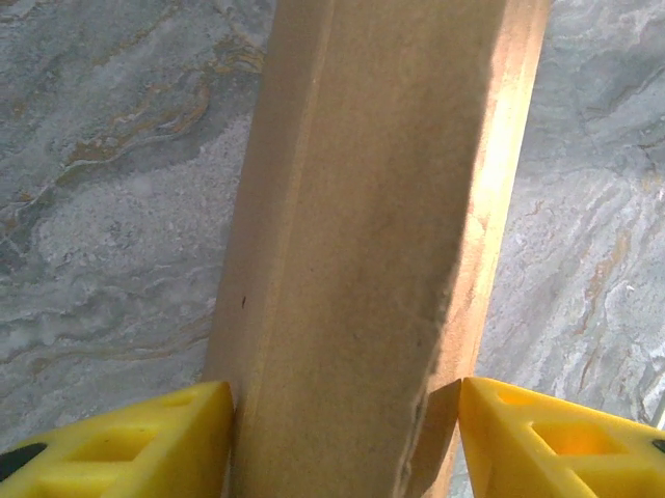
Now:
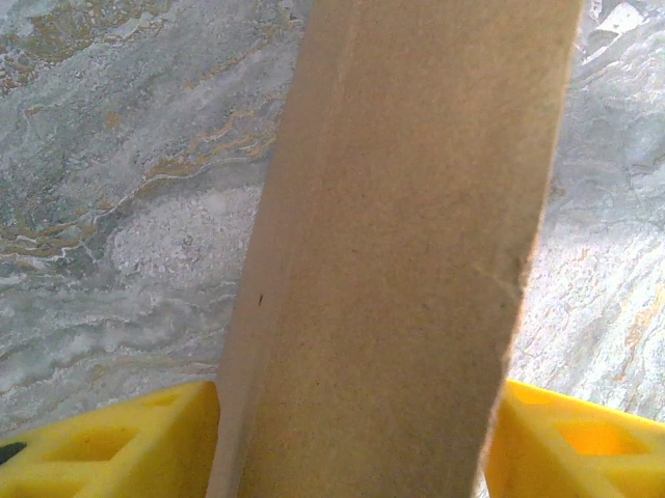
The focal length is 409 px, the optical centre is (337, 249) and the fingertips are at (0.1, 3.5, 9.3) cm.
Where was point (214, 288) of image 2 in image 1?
[148, 273]
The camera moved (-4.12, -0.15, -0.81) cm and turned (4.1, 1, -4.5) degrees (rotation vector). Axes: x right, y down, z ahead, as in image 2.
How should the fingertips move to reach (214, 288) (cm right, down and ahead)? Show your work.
Match in image 1: (148, 273)
Lens distortion: small
Without the rotation = (148, 273) rotated by (-4.1, -1, 4.5) degrees = (136, 287)
Disparity in x = 136 - 214 = -78 px
Pixels from centre = 136 - 337 = -201 px
Depth = (focal length * move right - pixels from centre * move ahead) / disparity = (409 * (-4.12) - (-201) * (-0.81)) / (-78) = (-1685.08 - 162.81) / (-78) = -1847.89 / (-78) = 23.7 cm
Right of the camera = (x - centre x) * depth / focal length = (214 - 337) * 23.7 / 409 = -7.1 cm
Down from the camera = (y - centre y) * depth / focal length = (288 - 249) * 23.7 / 409 = 2.3 cm
From the fingertips = (right, down, depth) - fingertips = (-7.1, 2.3, 23.7) - (0.1, 3.5, 9.3) = (-7.2, -1.2, 14.4) cm
If I closed now, would that point be between the fingertips? no
